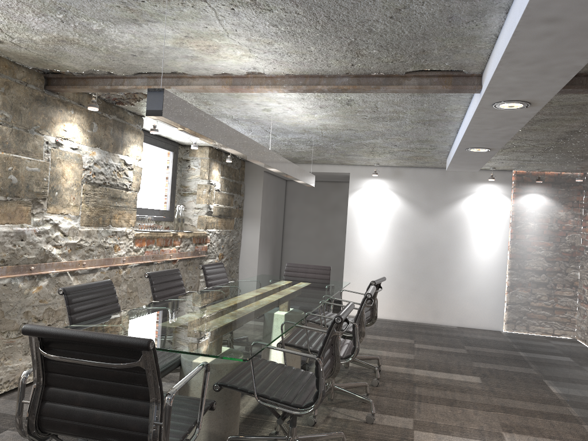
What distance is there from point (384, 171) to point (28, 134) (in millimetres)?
4877

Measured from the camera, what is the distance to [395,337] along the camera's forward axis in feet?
19.4

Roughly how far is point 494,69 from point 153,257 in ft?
12.1

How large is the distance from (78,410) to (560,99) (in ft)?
10.6

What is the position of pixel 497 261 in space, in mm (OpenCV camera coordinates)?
(2725, 550, 6818)

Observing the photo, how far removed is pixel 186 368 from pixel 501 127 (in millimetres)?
2640

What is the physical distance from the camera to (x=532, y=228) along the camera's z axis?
5470mm

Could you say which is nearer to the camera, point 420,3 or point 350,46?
point 420,3

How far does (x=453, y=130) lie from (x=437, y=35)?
2.23 meters

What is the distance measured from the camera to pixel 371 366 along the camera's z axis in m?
4.08

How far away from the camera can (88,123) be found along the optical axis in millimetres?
3989

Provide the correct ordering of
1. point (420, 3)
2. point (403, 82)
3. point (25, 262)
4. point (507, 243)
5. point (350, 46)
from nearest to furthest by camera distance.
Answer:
1. point (420, 3)
2. point (350, 46)
3. point (403, 82)
4. point (25, 262)
5. point (507, 243)

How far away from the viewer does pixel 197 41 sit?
2.65 meters

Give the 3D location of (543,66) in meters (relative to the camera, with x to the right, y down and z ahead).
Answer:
(1.12, -0.69, 2.29)

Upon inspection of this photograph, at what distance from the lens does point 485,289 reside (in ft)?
22.5

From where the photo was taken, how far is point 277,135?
5.28 m

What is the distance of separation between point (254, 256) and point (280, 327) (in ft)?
16.6

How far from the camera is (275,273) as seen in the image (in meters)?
8.60

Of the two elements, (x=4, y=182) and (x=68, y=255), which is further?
(x=68, y=255)

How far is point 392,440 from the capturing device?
3005 mm

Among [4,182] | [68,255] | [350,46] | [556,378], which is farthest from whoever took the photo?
[556,378]

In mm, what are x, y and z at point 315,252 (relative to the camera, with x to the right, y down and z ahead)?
(372, 550, 8787)

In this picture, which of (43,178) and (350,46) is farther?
(43,178)
